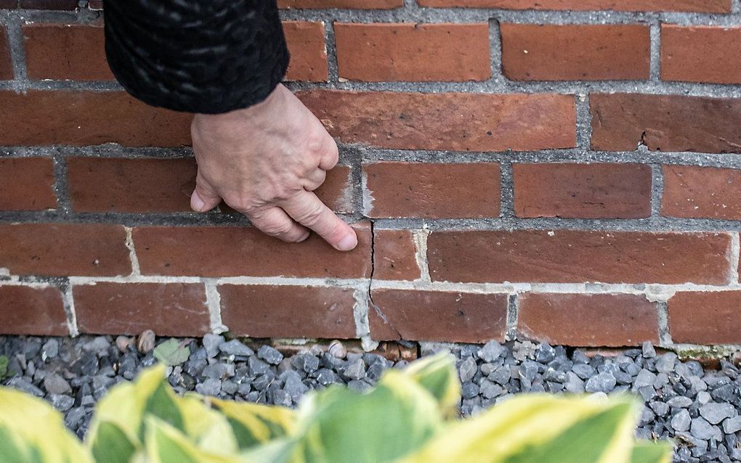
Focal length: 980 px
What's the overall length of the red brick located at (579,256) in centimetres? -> 21.3
